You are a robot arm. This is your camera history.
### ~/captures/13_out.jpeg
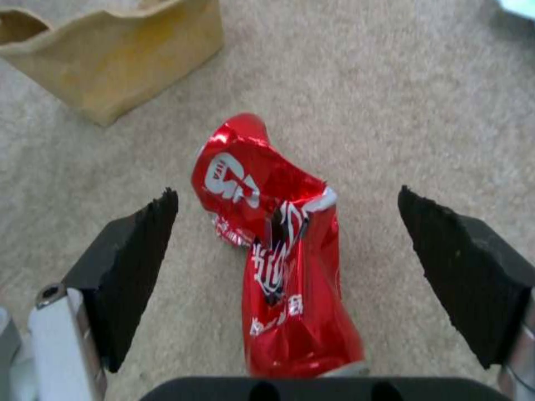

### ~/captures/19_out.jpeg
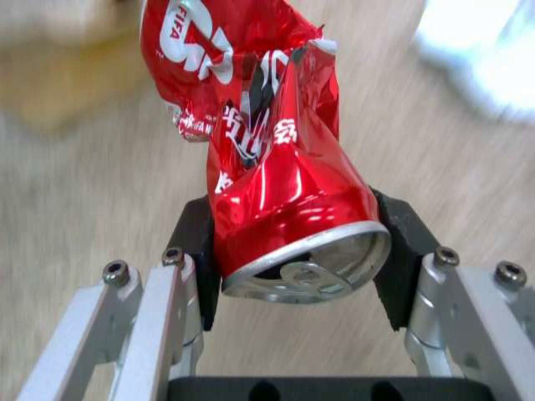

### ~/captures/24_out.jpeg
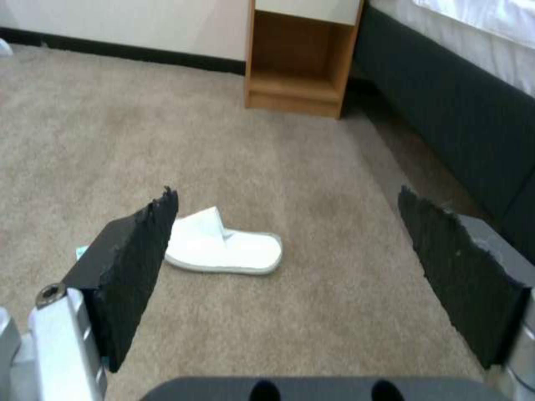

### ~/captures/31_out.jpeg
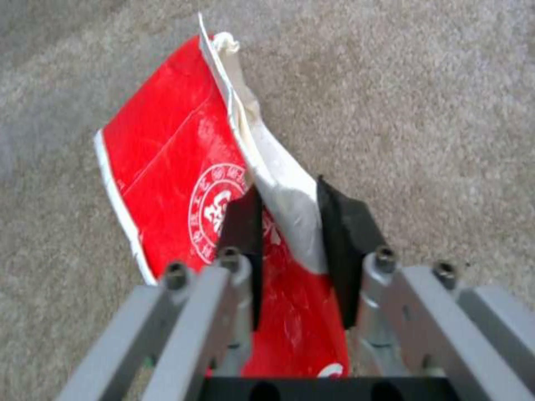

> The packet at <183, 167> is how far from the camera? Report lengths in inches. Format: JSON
{"value_in": 5.7}
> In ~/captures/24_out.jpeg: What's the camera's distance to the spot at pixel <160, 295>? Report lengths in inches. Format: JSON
{"value_in": 20.2}
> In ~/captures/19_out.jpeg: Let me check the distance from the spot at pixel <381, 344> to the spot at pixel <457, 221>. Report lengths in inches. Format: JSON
{"value_in": 3.4}
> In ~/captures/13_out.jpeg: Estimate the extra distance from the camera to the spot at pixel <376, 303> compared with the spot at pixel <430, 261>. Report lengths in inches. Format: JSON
{"value_in": 2.4}
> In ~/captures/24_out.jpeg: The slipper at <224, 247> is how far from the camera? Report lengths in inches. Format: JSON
{"value_in": 22.5}
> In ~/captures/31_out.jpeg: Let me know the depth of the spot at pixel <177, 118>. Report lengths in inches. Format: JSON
{"value_in": 5.8}
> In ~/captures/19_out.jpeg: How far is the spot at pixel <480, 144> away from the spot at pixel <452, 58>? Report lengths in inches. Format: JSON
{"value_in": 2.4}
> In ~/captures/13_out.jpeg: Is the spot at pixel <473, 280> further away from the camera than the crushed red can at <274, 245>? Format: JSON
{"value": false}
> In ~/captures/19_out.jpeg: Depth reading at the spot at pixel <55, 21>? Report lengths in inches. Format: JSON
{"value_in": 7.7}
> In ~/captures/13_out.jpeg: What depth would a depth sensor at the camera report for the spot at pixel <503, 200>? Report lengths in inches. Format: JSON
{"value_in": 6.9}
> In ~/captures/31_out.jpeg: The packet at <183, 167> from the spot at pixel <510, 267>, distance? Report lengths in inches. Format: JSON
{"value_in": 6.4}
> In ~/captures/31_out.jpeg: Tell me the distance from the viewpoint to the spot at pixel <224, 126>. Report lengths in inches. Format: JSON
{"value_in": 5.5}
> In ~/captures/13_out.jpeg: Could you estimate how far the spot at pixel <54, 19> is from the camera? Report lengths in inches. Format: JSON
{"value_in": 13.4}
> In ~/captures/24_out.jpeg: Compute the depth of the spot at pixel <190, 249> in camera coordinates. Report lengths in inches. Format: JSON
{"value_in": 22.0}
